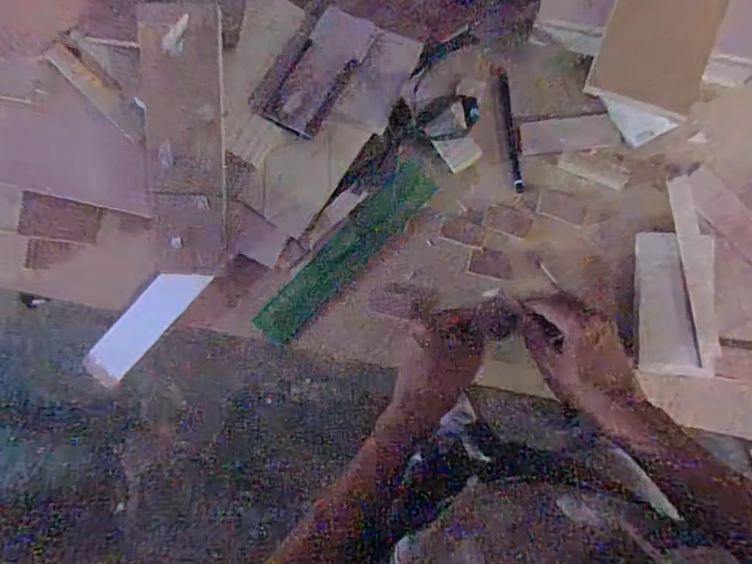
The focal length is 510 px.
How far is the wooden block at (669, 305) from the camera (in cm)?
50.3
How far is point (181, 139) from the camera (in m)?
0.521
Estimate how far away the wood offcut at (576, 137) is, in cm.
53.6
